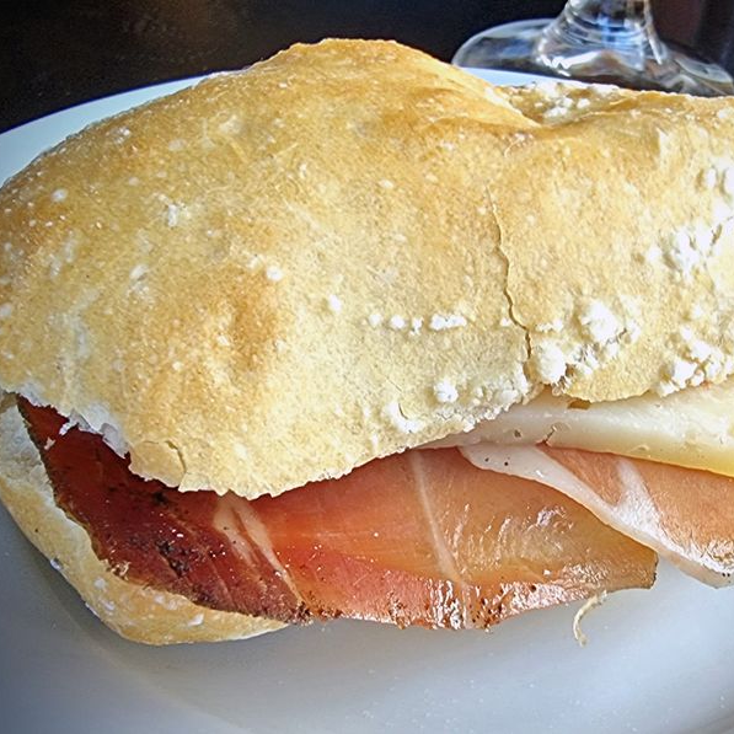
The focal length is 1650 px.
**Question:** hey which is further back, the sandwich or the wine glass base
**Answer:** It would be the wine glass base.

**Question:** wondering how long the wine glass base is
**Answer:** around 71 mm

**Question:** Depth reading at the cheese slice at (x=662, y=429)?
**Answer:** Roughly 260 mm from the viewpoint.

